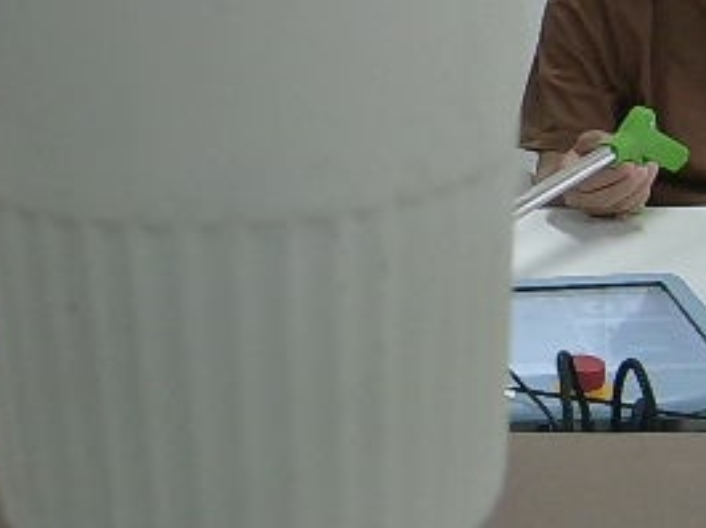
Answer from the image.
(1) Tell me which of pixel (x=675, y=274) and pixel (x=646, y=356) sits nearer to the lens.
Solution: Pixel (x=646, y=356)
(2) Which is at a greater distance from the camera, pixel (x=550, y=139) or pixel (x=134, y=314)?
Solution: Pixel (x=550, y=139)
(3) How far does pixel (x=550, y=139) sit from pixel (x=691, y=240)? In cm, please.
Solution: 40.1 centimetres
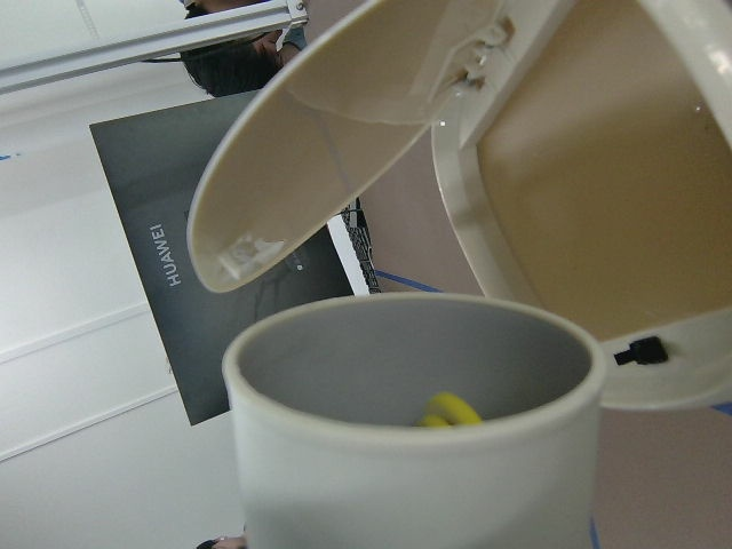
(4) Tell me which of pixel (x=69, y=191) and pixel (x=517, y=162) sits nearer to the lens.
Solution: Pixel (x=517, y=162)
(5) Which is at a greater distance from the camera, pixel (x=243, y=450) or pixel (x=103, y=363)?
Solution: Pixel (x=103, y=363)
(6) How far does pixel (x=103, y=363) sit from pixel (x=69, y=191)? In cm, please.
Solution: 81.0 centimetres
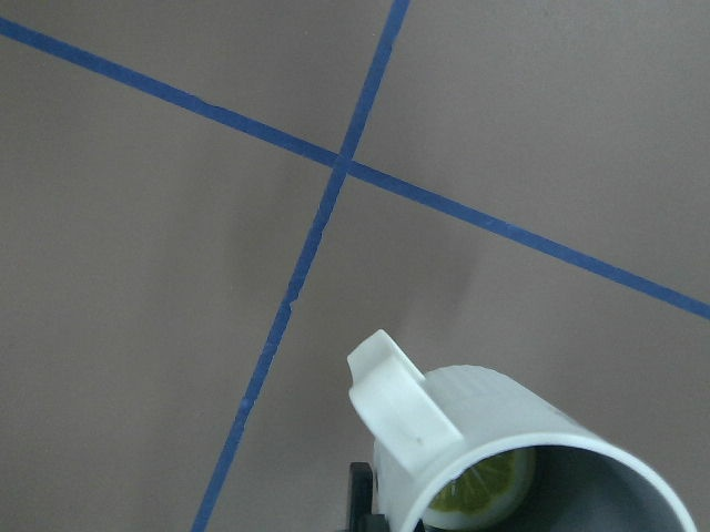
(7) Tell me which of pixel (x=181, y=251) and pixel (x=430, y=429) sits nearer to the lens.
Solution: Pixel (x=430, y=429)
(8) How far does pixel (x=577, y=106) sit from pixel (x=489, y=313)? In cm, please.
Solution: 15.1 centimetres
